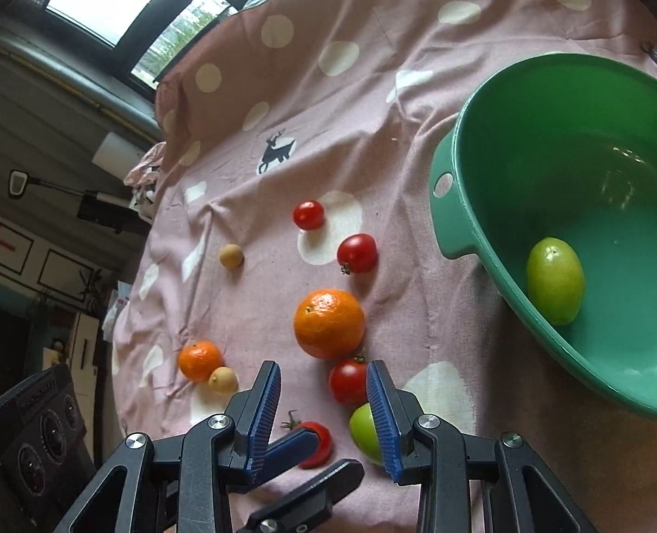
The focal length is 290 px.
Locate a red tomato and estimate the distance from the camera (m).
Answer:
(349,381), 0.157 m

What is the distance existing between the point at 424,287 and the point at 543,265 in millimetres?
73

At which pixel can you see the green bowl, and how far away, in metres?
[457,236], 0.102 metres

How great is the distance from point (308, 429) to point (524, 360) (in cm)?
12.3

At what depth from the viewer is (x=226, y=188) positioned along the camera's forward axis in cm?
41.1

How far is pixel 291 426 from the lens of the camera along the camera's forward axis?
187mm

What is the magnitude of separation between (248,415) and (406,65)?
371 mm

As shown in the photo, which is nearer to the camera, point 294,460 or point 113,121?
point 294,460

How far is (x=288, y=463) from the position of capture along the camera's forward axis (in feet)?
0.40

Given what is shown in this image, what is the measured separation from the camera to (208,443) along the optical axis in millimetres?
62

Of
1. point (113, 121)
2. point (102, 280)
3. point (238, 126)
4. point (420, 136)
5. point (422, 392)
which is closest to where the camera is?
point (422, 392)

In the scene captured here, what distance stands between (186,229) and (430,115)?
1.309 ft

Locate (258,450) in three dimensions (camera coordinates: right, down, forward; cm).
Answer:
(-2.1, 5.3, 6.9)

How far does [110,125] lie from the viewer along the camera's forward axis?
874 millimetres

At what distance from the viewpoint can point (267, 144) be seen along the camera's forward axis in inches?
15.67

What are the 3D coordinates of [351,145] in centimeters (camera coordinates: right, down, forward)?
(2.0, -11.0, 24.3)

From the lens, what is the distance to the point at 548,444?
9.4 centimetres

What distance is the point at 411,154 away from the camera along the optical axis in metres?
0.19

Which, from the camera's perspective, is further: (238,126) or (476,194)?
(238,126)
